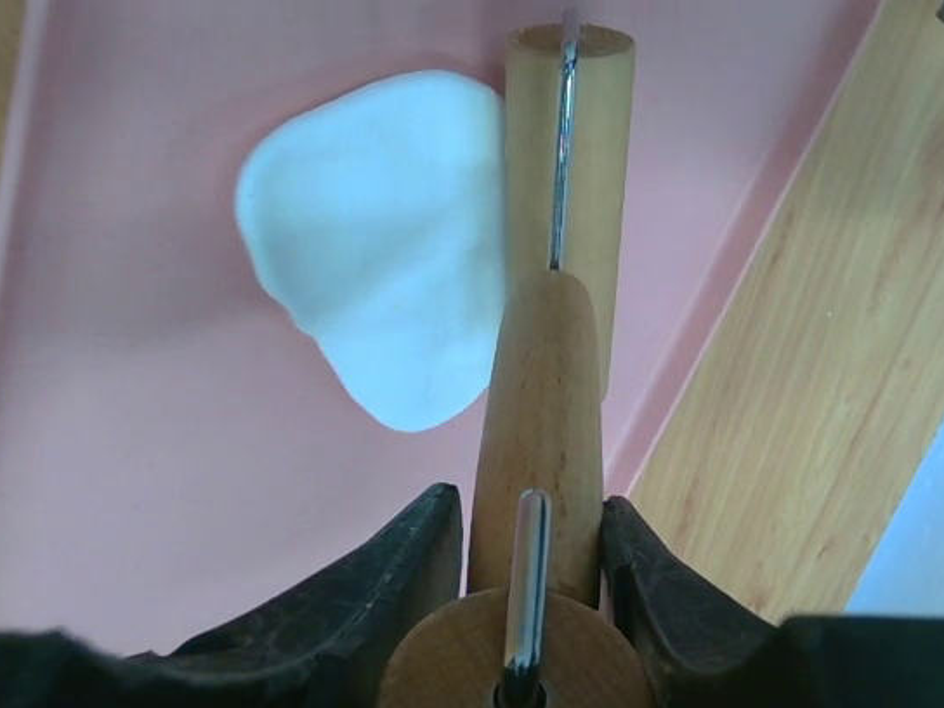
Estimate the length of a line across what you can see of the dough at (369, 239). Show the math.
True size ≈ 9.2 cm
Endpoints: (368, 86), (372, 416)
Apparent size = √((372 − 368)² + (416 − 86)²) = 330 px
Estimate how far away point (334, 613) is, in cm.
8.6
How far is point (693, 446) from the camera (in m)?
0.346
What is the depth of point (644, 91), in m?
0.219
